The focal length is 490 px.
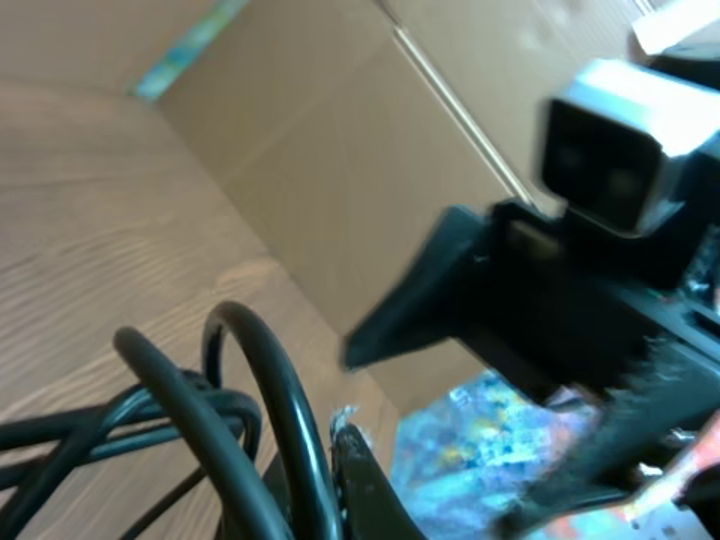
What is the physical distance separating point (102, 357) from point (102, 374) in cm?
2.0

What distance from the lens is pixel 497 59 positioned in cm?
80.8

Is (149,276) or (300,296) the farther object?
(300,296)

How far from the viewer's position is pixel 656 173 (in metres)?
0.142

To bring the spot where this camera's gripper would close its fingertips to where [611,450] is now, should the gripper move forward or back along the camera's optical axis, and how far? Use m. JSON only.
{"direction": "forward", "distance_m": 0.047}

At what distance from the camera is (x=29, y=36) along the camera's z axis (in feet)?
1.908

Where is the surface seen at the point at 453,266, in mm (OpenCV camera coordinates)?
(36, -1, 192)

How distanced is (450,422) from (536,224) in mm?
867

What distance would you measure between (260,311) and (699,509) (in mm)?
591

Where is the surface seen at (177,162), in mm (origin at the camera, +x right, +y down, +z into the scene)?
(-328, -193, 858)

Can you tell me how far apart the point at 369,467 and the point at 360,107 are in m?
0.852

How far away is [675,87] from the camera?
14.5 cm

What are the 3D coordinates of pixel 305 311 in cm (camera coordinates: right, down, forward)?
(-10.4, 7.8, 91.6)

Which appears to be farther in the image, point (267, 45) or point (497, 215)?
point (267, 45)

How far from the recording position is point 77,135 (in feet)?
2.136

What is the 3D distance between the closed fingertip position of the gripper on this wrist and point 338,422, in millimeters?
707

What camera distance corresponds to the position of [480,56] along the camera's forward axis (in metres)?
0.811

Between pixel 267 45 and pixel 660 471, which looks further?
pixel 267 45

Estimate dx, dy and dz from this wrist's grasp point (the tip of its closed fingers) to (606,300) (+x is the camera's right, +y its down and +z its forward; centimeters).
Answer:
(9.4, -2.3, 8.2)

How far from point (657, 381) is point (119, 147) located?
766 millimetres

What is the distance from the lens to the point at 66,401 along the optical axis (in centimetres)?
41.0

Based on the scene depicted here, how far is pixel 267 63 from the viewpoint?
0.873 metres

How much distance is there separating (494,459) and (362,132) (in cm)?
69.7

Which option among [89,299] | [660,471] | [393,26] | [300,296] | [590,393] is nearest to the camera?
[660,471]

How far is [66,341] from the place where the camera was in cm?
44.8

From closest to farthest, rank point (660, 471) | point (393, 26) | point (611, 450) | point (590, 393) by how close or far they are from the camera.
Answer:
point (611, 450), point (660, 471), point (590, 393), point (393, 26)

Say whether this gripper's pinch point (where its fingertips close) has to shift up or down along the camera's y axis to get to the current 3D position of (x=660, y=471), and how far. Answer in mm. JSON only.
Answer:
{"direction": "down", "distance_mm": 33}
